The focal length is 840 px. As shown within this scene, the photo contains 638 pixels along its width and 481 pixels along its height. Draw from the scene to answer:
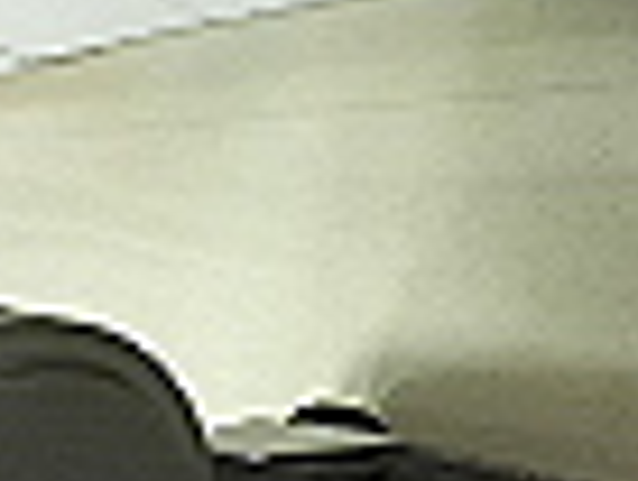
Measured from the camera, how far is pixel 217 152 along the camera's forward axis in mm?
1181

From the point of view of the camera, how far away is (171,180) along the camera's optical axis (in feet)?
4.098

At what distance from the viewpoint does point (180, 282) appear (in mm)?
1185

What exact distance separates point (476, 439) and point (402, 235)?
9.16 inches

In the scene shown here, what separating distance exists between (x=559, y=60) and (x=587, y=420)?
1.127ft

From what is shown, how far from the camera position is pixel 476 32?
86.8cm

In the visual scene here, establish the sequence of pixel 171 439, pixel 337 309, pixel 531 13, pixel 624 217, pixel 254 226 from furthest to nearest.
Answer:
pixel 254 226
pixel 337 309
pixel 531 13
pixel 624 217
pixel 171 439

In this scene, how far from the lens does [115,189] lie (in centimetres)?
135.6

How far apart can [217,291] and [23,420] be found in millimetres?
887

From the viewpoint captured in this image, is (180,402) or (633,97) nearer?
(180,402)

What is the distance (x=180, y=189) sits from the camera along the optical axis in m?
1.228

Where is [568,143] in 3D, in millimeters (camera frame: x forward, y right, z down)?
(765, 236, -92)

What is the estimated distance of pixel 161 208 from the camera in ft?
4.120

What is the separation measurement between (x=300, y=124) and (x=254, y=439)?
1.626 feet

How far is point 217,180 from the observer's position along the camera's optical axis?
3.832 feet

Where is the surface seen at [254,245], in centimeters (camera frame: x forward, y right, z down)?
(107.8, -7.8, 0.6)

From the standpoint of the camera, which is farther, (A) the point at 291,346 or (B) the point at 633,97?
(A) the point at 291,346

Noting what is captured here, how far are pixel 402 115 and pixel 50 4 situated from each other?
48.2 centimetres

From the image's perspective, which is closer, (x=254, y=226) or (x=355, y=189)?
(x=355, y=189)

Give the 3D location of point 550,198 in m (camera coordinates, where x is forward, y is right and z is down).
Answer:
(0.771, 0.219, -0.040)

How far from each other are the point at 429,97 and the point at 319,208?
0.195 meters

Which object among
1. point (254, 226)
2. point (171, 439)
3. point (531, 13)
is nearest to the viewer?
point (171, 439)

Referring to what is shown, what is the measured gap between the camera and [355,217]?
0.953 metres
